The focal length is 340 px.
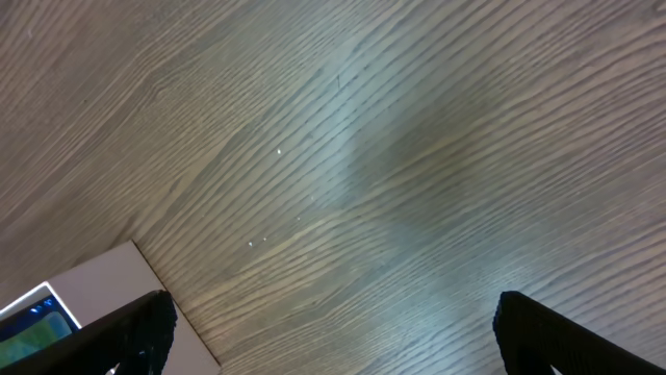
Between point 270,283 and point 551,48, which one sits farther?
point 270,283

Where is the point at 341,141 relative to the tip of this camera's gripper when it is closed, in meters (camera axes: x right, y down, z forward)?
(0.012, -0.078, 0.232)

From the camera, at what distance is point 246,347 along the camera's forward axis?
39.3 centimetres

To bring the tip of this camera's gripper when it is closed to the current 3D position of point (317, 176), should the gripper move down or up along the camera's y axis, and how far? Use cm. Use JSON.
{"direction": "up", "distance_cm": 4.4}

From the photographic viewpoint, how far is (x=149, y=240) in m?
0.387

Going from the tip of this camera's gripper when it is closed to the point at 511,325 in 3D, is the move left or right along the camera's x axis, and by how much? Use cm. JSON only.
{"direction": "right", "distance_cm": 4.7}

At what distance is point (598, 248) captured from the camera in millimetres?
307

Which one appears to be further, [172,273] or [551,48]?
[172,273]

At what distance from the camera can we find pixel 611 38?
0.273m

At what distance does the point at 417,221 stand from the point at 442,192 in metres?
0.037

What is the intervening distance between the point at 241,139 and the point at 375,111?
13.7 centimetres

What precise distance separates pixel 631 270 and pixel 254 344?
1.271 ft

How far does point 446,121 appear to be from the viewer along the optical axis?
12.09 inches

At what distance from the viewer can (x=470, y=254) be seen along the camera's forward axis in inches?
12.88

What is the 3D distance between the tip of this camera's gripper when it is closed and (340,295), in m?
0.277

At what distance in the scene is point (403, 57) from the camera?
303 millimetres

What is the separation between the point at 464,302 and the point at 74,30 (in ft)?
1.615

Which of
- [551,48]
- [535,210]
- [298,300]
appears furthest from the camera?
[298,300]

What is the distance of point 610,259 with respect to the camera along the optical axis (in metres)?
0.307

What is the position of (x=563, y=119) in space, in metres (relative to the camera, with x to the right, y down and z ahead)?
(0.203, -0.058, 0.291)

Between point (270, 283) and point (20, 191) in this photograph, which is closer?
point (270, 283)

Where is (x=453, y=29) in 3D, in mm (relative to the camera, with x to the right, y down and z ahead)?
(107, -136, 291)

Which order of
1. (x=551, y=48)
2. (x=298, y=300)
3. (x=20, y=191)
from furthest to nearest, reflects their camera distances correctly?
(x=20, y=191) → (x=298, y=300) → (x=551, y=48)

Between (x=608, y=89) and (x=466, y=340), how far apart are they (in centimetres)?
26.5

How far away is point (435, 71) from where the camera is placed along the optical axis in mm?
300

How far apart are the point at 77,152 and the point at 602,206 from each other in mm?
540

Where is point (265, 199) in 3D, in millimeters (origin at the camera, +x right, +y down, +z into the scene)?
(-67, 14, 353)
